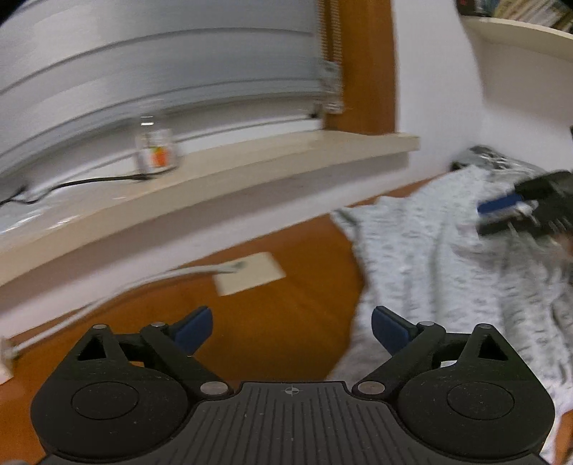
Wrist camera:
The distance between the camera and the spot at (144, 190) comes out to 23 cm.
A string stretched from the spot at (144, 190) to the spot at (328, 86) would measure 33 cm.
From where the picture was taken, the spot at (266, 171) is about 28 cm away.
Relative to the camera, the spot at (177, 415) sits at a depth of 5 cm.
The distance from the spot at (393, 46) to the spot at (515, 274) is 39 cm.
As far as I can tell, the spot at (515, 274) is 23 cm from the camera.
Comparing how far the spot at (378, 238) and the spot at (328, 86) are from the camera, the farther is the spot at (328, 86).
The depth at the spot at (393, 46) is 33 cm.
